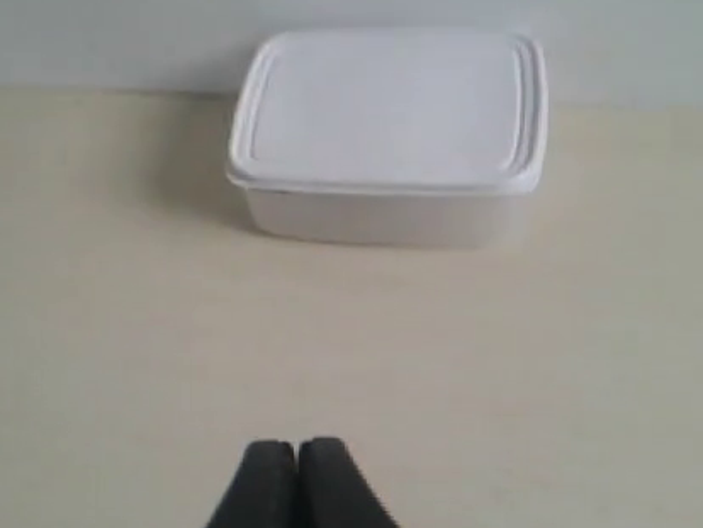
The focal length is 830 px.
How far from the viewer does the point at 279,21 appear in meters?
0.566

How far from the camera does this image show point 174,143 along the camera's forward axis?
61.8 cm

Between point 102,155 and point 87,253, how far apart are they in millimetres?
92

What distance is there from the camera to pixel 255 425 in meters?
0.478

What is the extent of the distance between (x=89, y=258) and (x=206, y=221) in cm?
8.4

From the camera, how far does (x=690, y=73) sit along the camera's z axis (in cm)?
55.8

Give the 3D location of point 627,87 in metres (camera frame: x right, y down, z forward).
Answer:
(0.181, -0.117, 0.575)

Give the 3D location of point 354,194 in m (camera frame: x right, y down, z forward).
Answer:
(0.001, -0.041, 0.496)

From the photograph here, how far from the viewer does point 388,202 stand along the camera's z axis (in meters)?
0.498

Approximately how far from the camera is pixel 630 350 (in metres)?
0.482

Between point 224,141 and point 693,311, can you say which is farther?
point 224,141

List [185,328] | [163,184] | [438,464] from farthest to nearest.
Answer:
[163,184], [185,328], [438,464]

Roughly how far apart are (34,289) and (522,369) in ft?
1.048

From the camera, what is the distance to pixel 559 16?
1.744 ft

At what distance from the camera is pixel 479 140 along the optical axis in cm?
49.8

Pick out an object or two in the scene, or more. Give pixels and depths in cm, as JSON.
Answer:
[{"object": "container", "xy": [391, 124], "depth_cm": 51.2}]

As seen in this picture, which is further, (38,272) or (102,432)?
(38,272)

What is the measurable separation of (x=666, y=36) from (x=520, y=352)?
0.217 meters
